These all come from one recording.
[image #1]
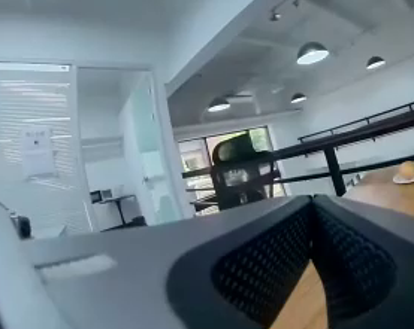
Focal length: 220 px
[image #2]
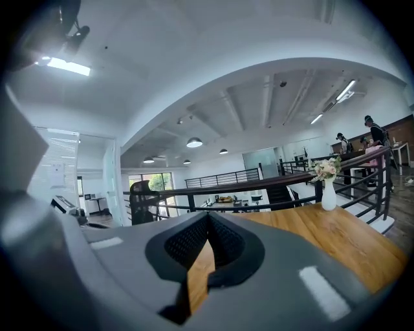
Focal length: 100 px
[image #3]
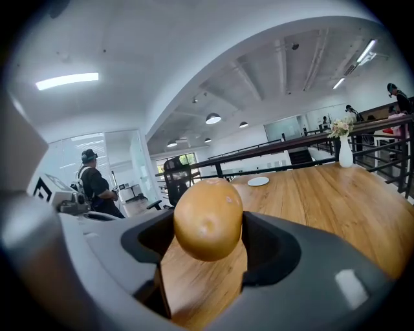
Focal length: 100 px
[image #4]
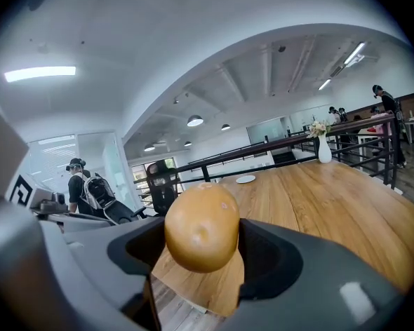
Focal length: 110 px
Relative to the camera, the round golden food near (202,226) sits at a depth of 7cm.
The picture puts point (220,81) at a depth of 337cm.
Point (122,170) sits 214cm from the camera.
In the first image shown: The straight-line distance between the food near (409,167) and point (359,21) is 557cm.
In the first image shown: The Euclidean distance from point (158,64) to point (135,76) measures 52cm.
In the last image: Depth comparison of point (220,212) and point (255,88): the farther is point (255,88).
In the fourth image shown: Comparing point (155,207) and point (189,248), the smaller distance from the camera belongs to point (189,248).
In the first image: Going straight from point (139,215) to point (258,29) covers 485cm.
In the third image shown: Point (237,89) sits 362cm from the camera.
